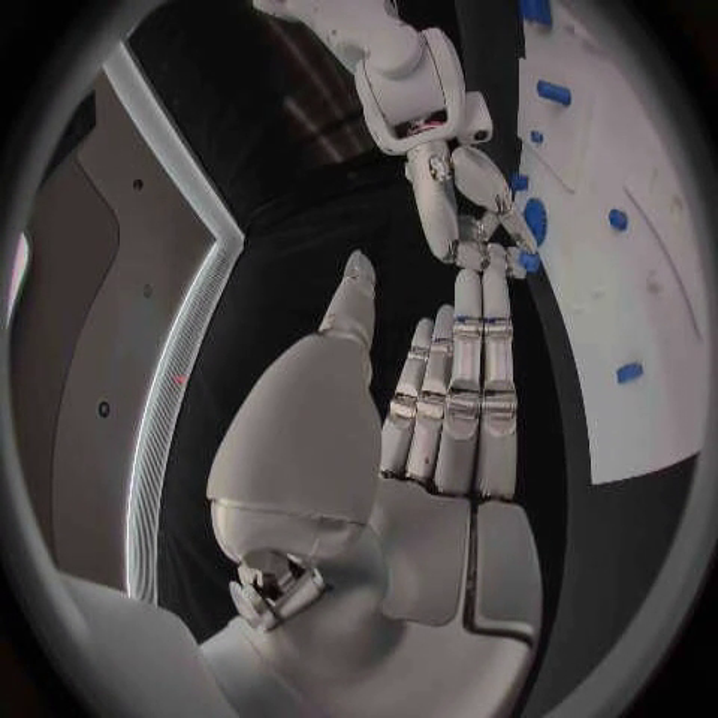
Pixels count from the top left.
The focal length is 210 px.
Next, the distance between the spot at <272, 231> and the spot at <223, 404>. [centimetres] Round it. -> 111 cm
How far is the spot at <343, 190> from where the picture was taken? [centimetres] Round it. -> 126 cm
Is the spot at <281, 268> more in the foreground than the spot at <391, 316>? Answer yes or no. -> no
Checking: how far is the spot at <349, 183> from my camera right now? [centimetres] Round it. -> 123 cm
Given 65 cm, is the spot at <272, 231> nearer the camera than that? Answer yes or no. -> no
